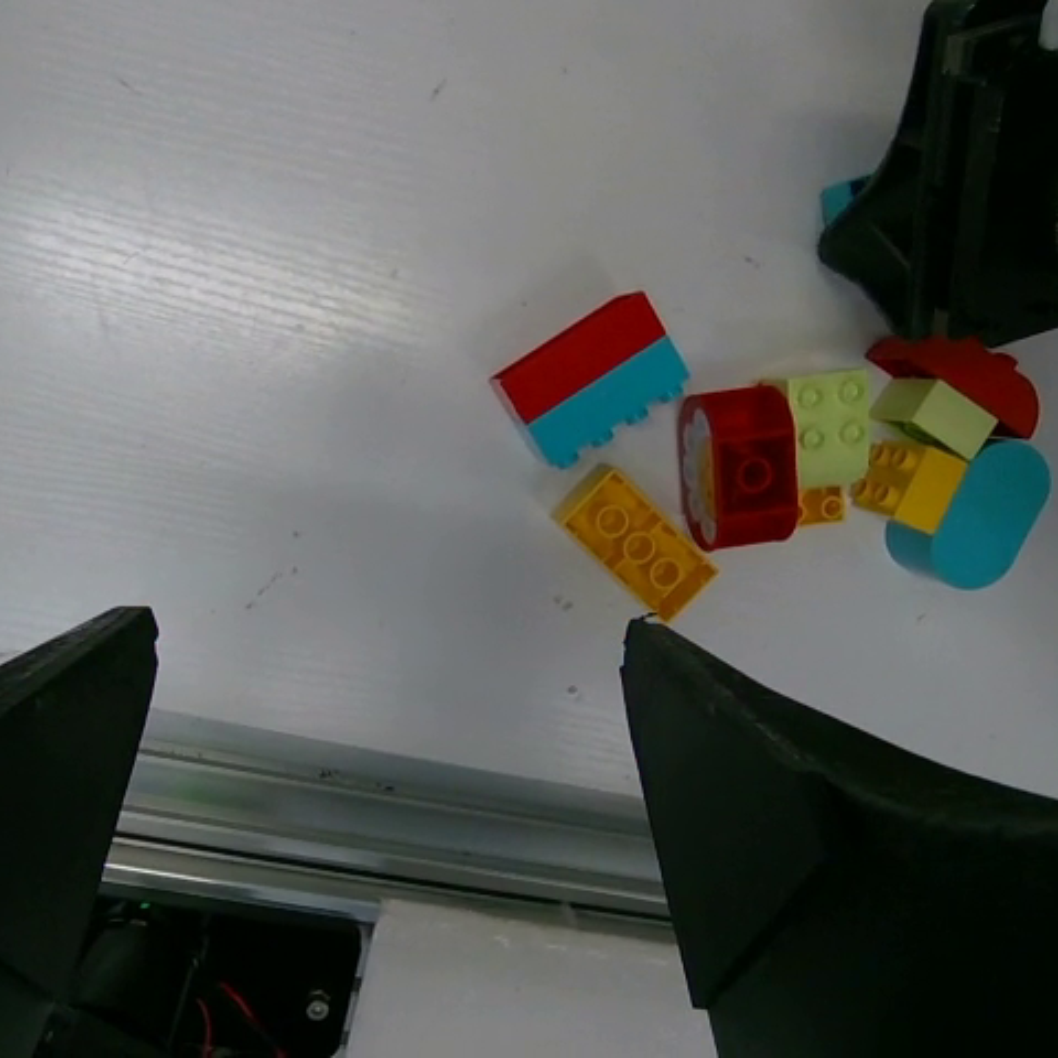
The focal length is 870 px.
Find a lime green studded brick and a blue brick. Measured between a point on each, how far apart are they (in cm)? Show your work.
Lime green studded brick: pixel (926, 408), depth: about 33.6 cm
Blue brick: pixel (587, 419), depth: about 32.9 cm
Offset across the image: about 13.5 cm
Depth offset = 33.6 - 32.9 = 0.7 cm
Distance = sqrt(offset across the image^2 + depth offset^2) = sqrt(13.5^2 + 0.7^2) = 13.5 cm
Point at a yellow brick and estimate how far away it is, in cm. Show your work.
Position in the image: (607, 512)
Edge pixels: (578, 486), (690, 598)
Apparent span = sqrt((690 - 578)^2 + (598 - 486)^2) = 158 px
True span: about 6.7 cm
Distance = focal length * true span / apparent span = 870 * 6.7 / 158 = 36.9 cm
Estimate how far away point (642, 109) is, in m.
0.338
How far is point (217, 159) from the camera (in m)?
0.332
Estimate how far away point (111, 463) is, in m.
0.352
